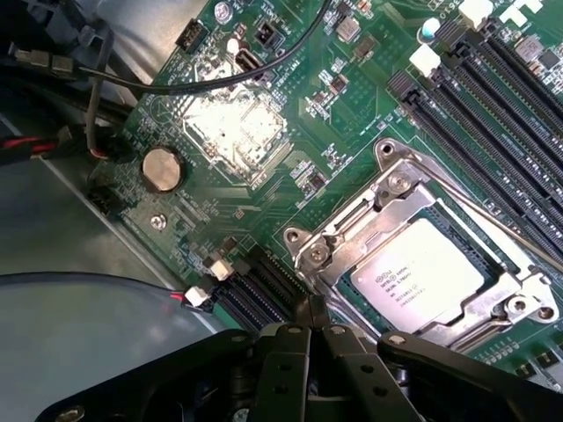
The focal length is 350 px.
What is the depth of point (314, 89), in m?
0.143
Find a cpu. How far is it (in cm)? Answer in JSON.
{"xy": [422, 267], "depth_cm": 14.3}
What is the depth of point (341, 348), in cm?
10.1
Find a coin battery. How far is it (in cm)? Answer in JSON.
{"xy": [161, 169], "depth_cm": 16.4}
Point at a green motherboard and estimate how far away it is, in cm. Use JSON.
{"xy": [290, 114], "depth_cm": 14.8}
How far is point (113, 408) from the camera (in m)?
0.073
